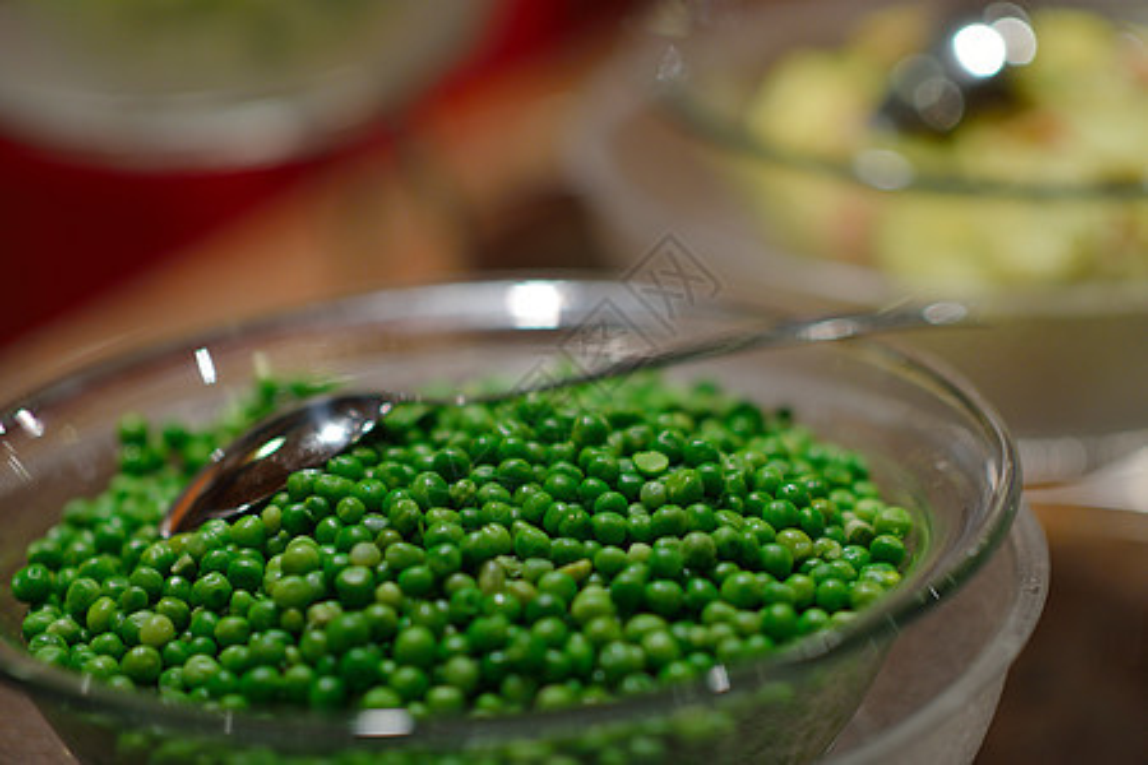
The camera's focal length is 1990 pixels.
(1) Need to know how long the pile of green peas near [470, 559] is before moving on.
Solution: 0.186 m
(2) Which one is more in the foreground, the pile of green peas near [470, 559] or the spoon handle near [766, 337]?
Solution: the pile of green peas
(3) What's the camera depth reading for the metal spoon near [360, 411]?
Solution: 0.465 m
